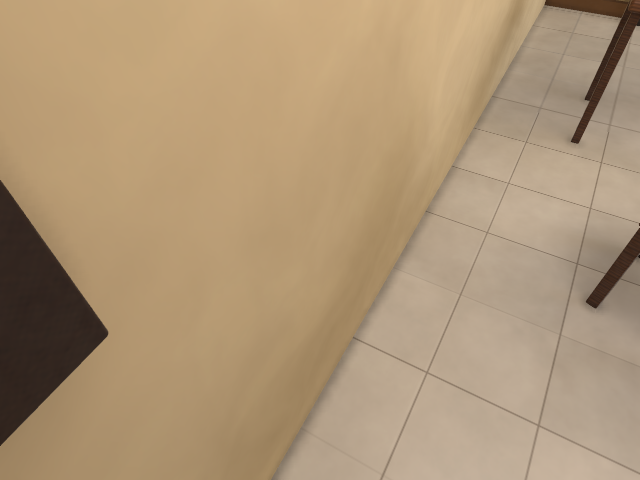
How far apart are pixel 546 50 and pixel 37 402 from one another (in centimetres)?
363.6

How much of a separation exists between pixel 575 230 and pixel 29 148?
2160mm

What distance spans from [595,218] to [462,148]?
28.76 inches

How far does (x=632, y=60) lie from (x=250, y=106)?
3444mm

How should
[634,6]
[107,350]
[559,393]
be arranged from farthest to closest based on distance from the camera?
1. [634,6]
2. [559,393]
3. [107,350]

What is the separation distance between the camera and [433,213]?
6.933 feet

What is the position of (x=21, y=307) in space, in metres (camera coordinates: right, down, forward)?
(-0.207, 0.047, 0.314)

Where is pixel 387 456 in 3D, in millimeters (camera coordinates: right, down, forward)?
(210, 673, 1407)

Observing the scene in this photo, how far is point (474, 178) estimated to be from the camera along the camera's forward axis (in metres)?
2.27

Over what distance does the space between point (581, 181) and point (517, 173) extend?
0.993ft

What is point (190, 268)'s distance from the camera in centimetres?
60.1

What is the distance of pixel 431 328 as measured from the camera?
1706 mm

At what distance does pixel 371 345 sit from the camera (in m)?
1.66

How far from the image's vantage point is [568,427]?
1454 millimetres

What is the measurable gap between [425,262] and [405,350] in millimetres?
432

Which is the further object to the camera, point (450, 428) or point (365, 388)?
point (365, 388)

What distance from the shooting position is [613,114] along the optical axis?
2.62 metres

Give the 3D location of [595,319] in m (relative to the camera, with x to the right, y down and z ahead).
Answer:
(1.045, 0.302, 1.717)

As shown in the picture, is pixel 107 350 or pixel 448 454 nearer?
pixel 107 350

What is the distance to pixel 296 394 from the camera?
4.206 ft

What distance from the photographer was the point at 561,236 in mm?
2001

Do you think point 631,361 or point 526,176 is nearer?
point 631,361

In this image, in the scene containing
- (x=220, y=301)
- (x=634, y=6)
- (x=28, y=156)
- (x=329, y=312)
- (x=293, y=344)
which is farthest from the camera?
(x=634, y=6)
